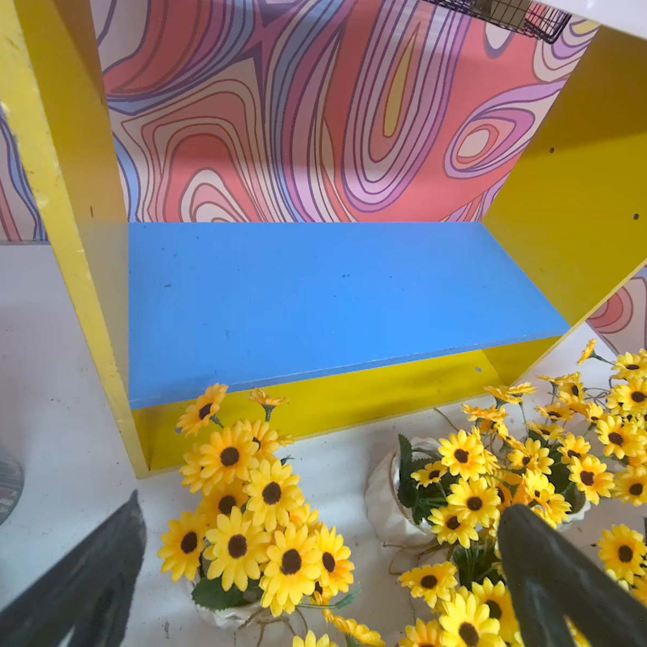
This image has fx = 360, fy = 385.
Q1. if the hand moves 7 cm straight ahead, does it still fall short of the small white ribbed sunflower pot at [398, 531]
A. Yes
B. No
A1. A.

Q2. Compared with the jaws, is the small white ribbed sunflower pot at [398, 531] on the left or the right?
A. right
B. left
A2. A.

